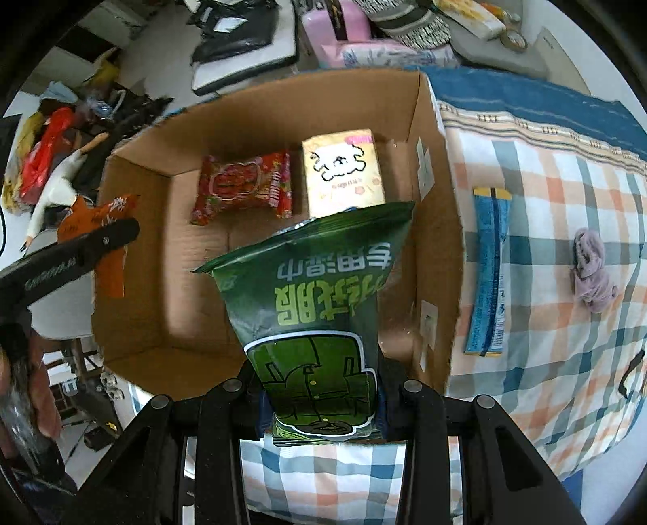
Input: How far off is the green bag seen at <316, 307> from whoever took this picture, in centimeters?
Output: around 7.0 centimeters
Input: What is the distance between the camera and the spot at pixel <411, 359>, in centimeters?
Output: around 22.5 centimeters
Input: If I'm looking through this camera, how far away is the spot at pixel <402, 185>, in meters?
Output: around 0.224 meters
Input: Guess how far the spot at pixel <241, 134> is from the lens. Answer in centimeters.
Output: around 21.4 centimeters
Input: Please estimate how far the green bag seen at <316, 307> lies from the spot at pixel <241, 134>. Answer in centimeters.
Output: around 22.3 centimeters
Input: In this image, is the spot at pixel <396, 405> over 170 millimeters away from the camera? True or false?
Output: false
